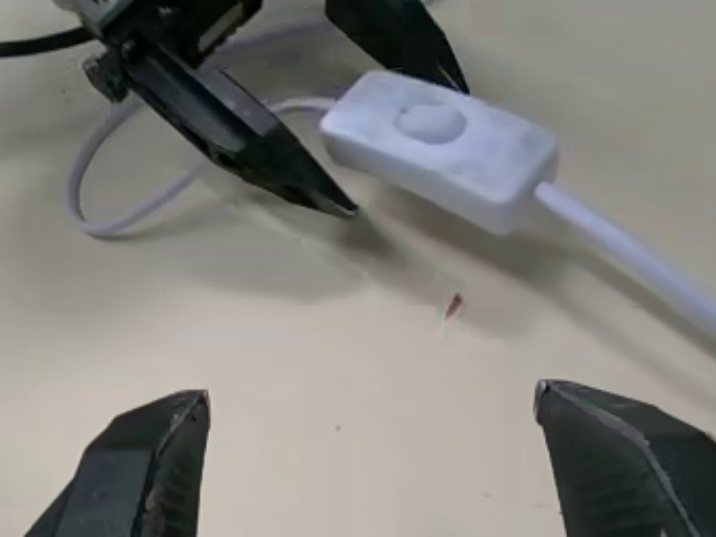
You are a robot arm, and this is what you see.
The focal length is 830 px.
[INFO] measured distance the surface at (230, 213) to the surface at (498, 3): 11.6 cm
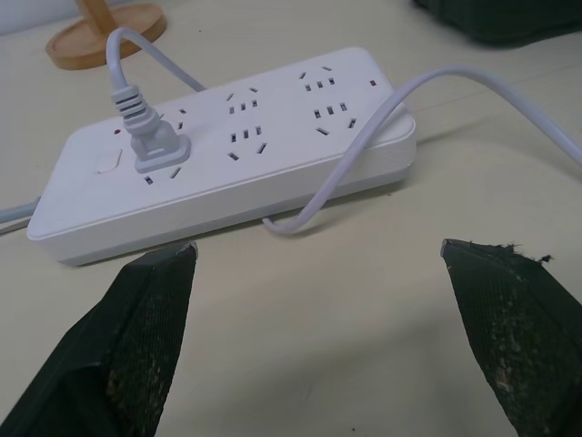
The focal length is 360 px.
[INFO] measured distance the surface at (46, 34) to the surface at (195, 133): 44.6 cm
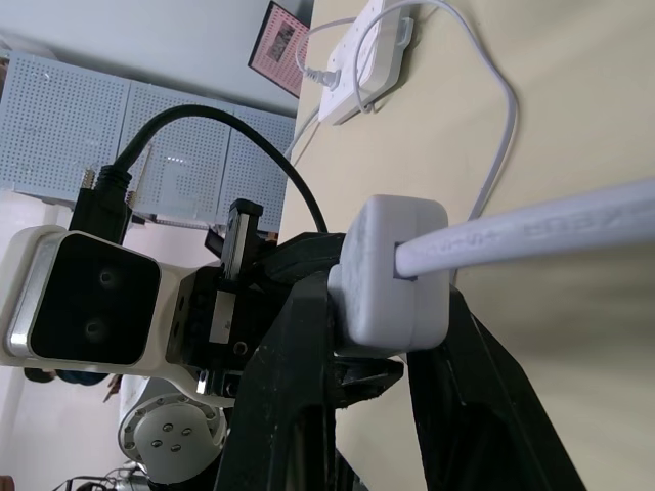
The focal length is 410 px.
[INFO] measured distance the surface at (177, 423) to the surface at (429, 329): 22.2 cm
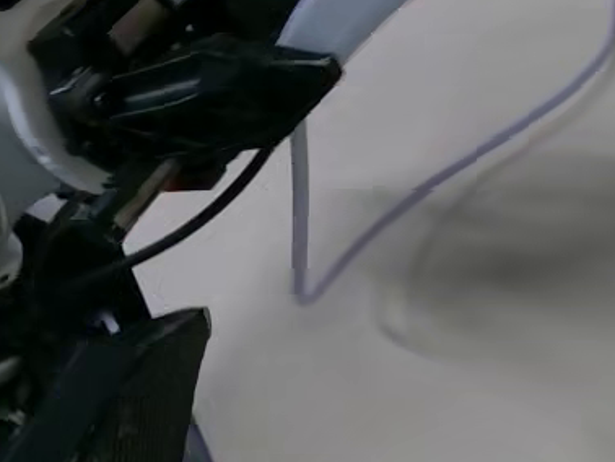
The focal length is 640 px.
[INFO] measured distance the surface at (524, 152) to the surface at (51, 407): 23.5 cm
